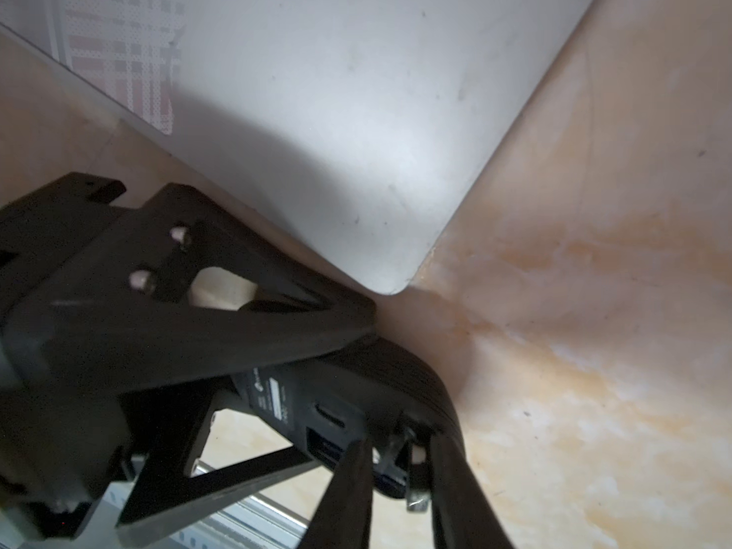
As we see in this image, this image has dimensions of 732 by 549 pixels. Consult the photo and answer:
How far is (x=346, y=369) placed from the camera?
0.102 metres

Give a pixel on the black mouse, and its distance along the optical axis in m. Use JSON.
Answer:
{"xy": [310, 405], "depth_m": 0.114}

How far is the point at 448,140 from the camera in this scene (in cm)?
8.1

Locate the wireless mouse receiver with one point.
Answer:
(417, 501)

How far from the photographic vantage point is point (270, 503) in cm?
22.2

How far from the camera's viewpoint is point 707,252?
0.256 feet

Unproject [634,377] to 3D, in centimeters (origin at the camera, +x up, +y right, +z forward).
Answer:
(-3.1, 8.8, 10.0)

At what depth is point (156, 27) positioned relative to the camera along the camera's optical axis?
0.320ft

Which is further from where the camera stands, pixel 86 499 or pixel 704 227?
pixel 86 499

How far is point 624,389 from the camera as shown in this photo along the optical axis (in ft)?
0.337

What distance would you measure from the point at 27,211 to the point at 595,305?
15.8 centimetres

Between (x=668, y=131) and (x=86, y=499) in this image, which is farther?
(x=86, y=499)

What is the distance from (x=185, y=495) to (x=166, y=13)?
0.137 meters

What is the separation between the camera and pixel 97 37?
0.107 meters

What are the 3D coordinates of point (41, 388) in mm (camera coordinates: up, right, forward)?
(-23, -70, 80)

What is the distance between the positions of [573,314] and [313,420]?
0.300ft

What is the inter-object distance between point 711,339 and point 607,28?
0.277 feet

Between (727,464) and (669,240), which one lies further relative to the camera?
(727,464)

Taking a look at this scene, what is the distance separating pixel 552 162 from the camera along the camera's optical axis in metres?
0.083
